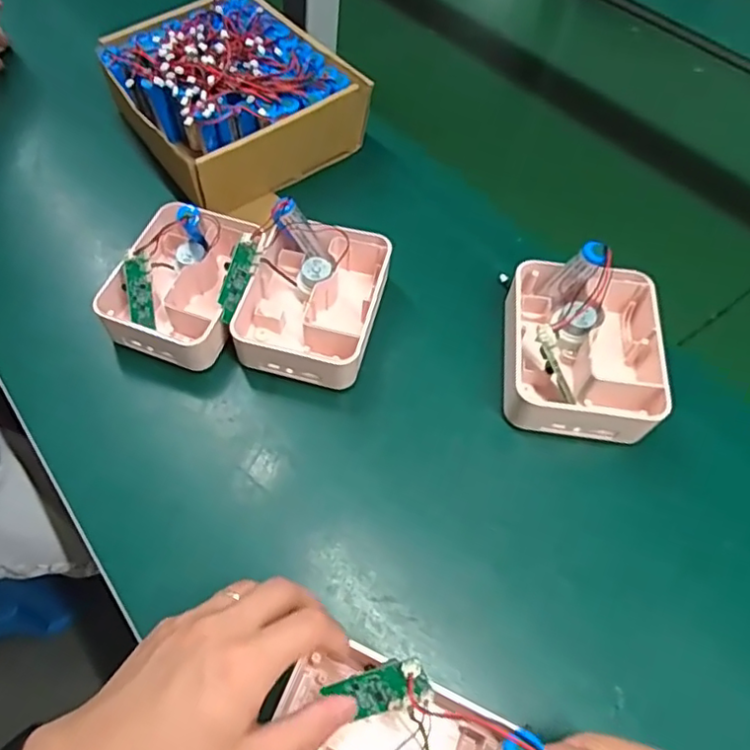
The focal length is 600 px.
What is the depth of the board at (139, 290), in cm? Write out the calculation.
Endpoints: (136, 252), (145, 327)
Physical size ≈ 6.0 cm
Size in pixels = sqrt((145 - 136)^2 + (327 - 252)^2) = 76 px
Distance = focal length * physical size / size in pixels = 600 * 6.0 / 76 = 47.4 cm
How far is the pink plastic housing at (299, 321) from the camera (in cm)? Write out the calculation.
Endpoints: (331, 225), (287, 378)
Physical size ≈ 12.7 cm
Size in pixels = sqrt((331 - 287)^2 + (378 - 225)^2) = 159 px
Distance = focal length * physical size / size in pixels = 600 * 12.7 / 159 = 47.9 cm
